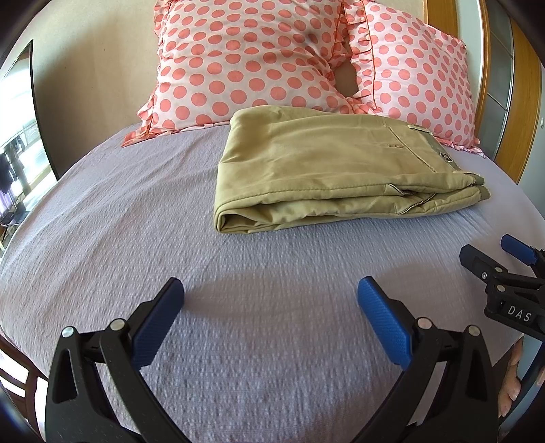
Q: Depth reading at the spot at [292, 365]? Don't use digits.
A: nine centimetres
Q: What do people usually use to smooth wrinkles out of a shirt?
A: A clothes iron
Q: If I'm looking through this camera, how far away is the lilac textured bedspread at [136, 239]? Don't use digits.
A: fifteen centimetres
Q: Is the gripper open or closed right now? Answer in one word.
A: Open
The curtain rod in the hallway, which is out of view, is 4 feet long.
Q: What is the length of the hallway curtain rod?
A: The hallway curtain rod is 4 feet long.
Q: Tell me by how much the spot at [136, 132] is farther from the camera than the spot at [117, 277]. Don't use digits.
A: twenty-three centimetres
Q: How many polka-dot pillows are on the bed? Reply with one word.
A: Two
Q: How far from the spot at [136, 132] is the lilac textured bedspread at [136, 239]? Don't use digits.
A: thirty-four centimetres
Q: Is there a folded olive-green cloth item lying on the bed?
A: Yes, there is.
